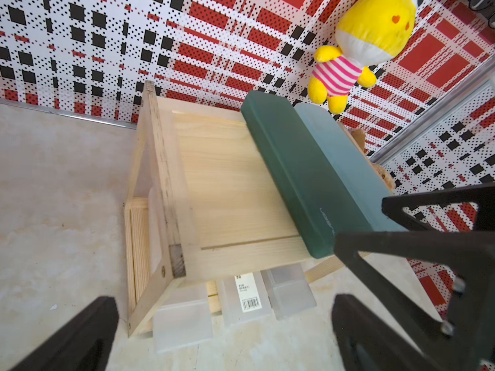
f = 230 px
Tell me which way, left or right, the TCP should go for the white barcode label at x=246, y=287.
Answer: I'm going with right.
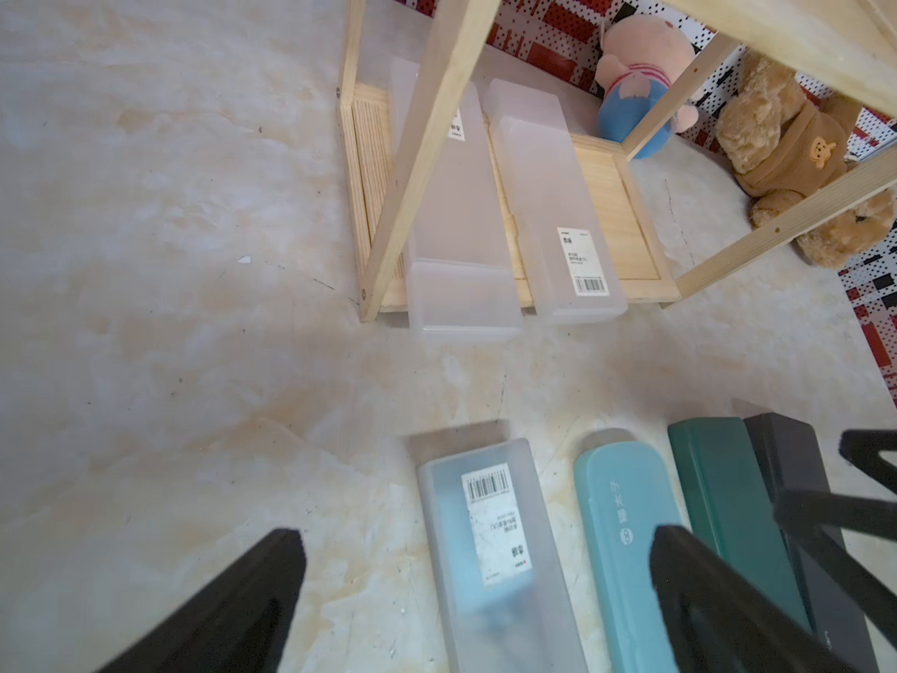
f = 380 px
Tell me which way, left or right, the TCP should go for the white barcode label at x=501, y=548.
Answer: I'm going with right.
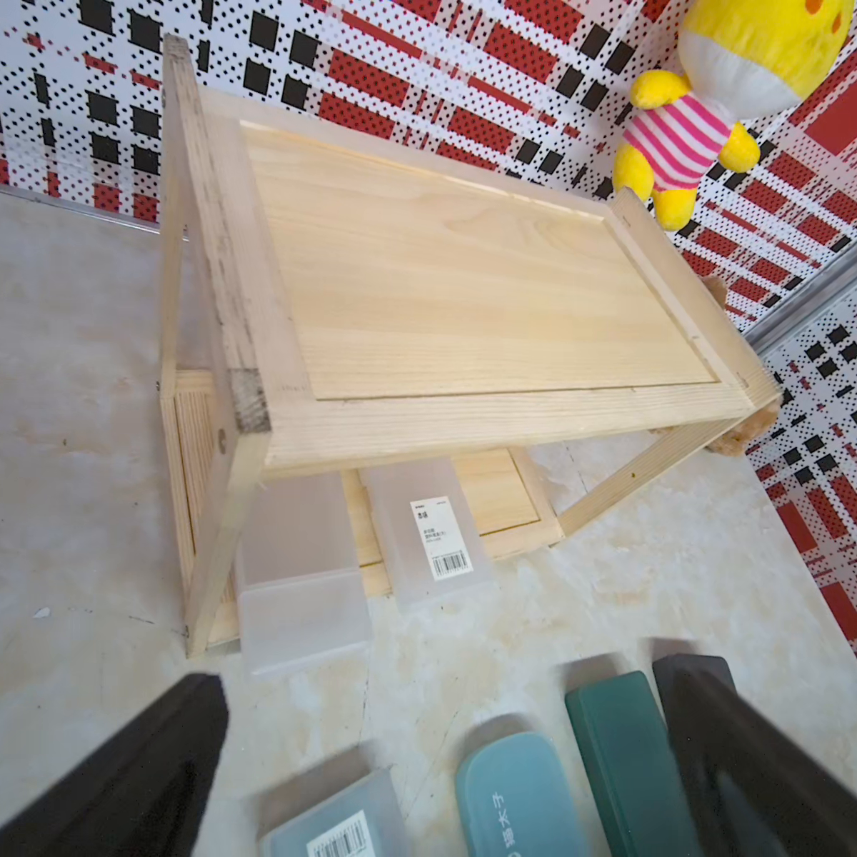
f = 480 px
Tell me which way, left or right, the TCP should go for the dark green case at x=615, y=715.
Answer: I'm going with right.
